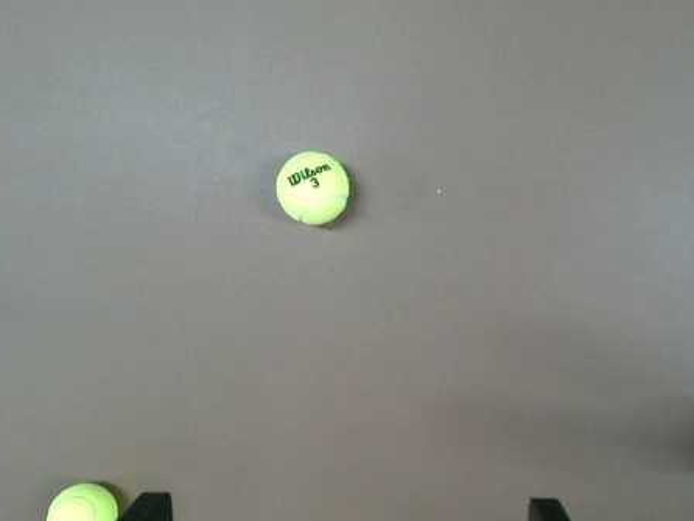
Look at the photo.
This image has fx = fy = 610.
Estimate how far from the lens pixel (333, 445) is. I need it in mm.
Approx. 635 mm.
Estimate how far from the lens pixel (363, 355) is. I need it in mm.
Approx. 627 mm.
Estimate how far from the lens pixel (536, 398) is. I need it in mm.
Approx. 609 mm.
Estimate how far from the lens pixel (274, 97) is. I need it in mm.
Approx. 624 mm.
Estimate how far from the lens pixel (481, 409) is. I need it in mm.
Approx. 616 mm.
